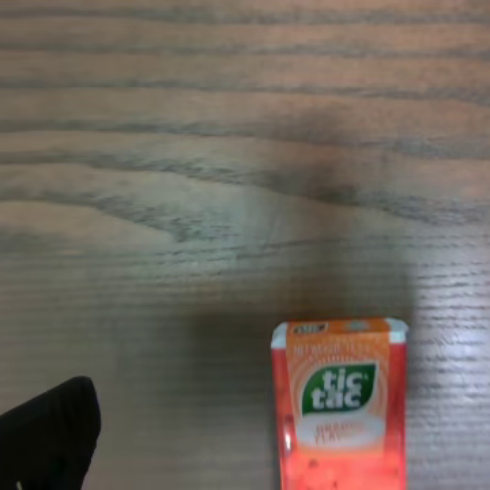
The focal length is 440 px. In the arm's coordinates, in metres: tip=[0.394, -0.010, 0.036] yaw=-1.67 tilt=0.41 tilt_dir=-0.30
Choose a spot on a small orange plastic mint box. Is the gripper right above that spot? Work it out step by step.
Small orange plastic mint box: at (336, 355)
Spot straight below the gripper: (296, 367)
Error right in the image ≈ 0.011 m
Error up in the image ≈ 0.004 m
Image right, in the arm's axes = (cos(yaw), sin(yaw)) = (cos(-1.67), sin(-1.67)) = (-0.099, -0.995)
Image up, in the arm's axes = (-sin(yaw), cos(yaw)) = (0.995, -0.099)
Move = error right * image right + error up * image up = 0.011 * (-0.099, -0.995) + 0.004 * (0.995, -0.099) = (0.003, -0.011) m
New position = tip + move = (0.394, -0.010) + (0.003, -0.011) = (0.397, -0.021) m
Distance to move = sqrt(0.003^2 + (-0.011)^2) = 0.011 m
Lined up (within 0.02 m)? 0.011 < 0.02, so yes
